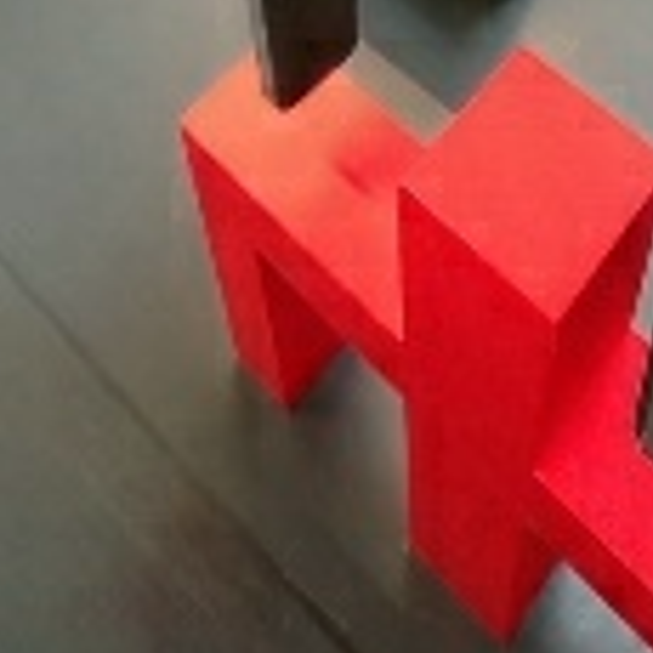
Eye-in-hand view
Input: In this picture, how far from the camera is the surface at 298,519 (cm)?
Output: It's roughly 22.4 cm from the lens.
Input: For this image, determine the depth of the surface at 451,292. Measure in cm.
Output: It's roughly 13.7 cm from the lens.
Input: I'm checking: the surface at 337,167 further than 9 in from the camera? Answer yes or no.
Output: no
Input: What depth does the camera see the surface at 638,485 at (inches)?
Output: It's 5.6 in away.
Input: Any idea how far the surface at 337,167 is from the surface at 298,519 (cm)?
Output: That's roughly 7.5 cm.
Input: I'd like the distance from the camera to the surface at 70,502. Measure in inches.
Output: Estimated at 7.6 in.
